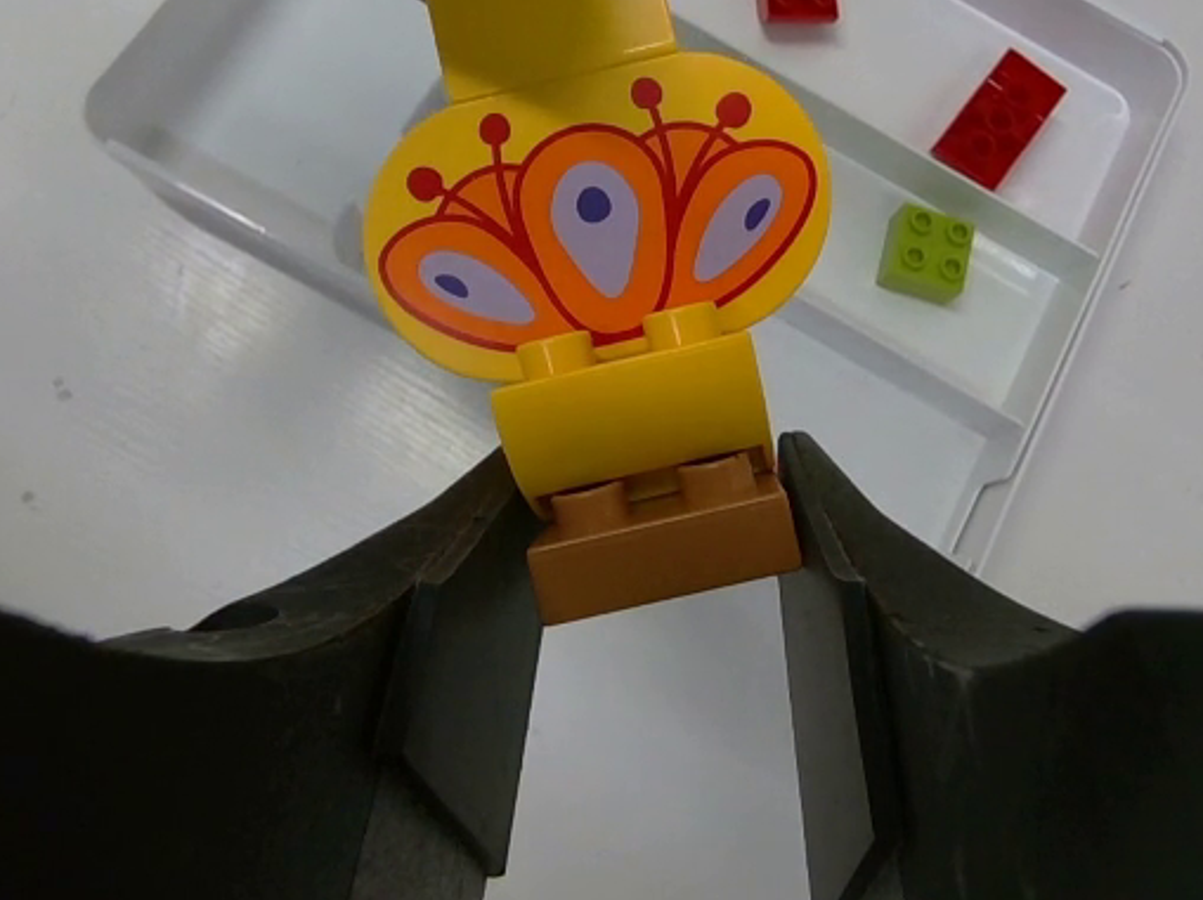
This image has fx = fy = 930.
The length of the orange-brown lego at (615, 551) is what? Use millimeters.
It's 32 mm long.
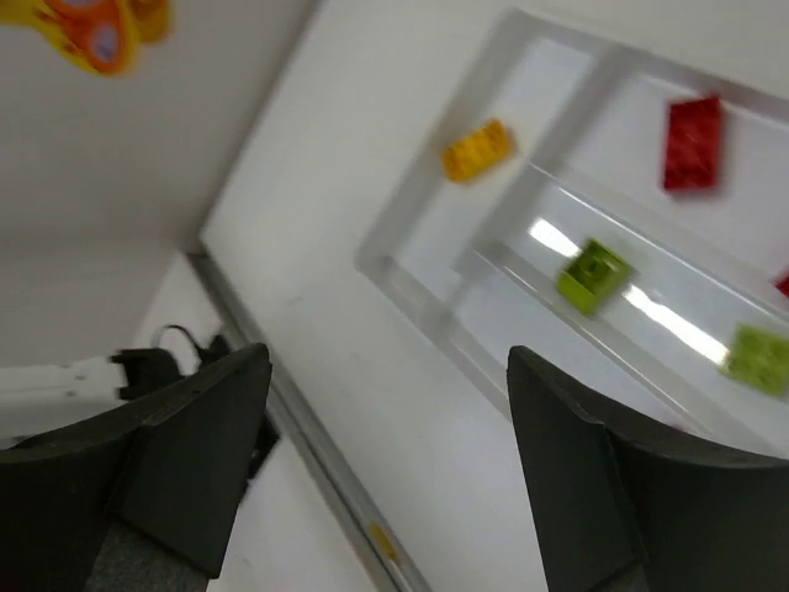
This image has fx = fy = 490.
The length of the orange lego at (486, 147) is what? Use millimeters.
It's 64 mm long.
